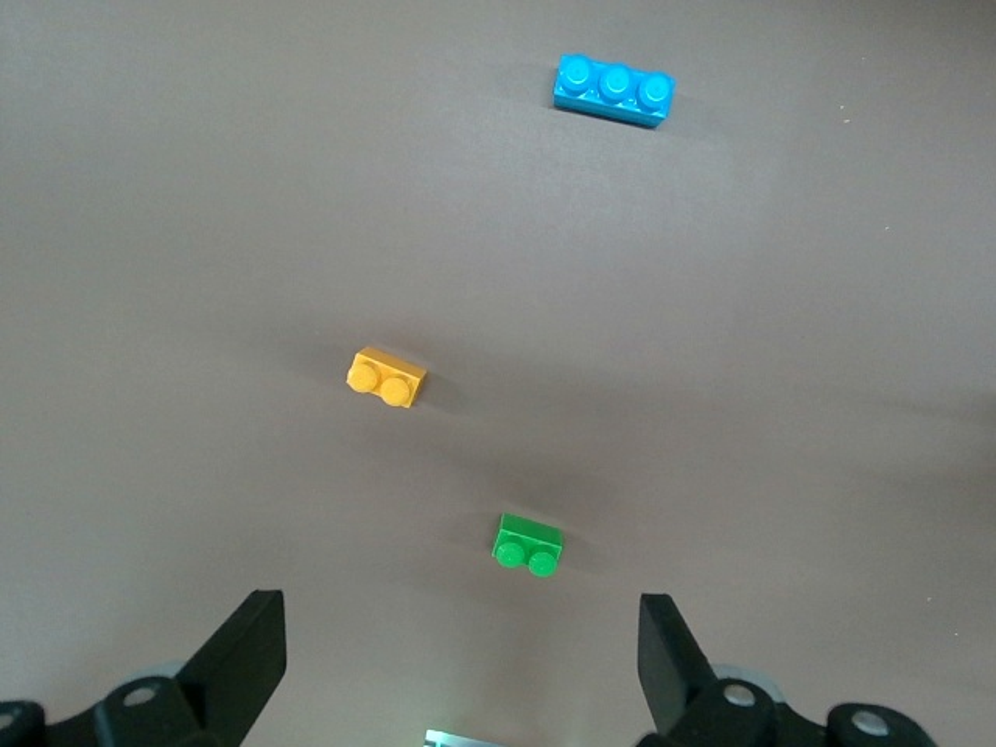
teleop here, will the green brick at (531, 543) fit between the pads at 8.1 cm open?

yes

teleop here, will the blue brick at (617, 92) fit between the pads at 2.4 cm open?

no

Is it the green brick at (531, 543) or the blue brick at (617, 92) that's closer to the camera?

the blue brick

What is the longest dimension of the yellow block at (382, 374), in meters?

0.062 m

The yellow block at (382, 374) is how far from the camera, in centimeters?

54.9 cm

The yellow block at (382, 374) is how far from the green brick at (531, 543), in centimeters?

21.5 cm

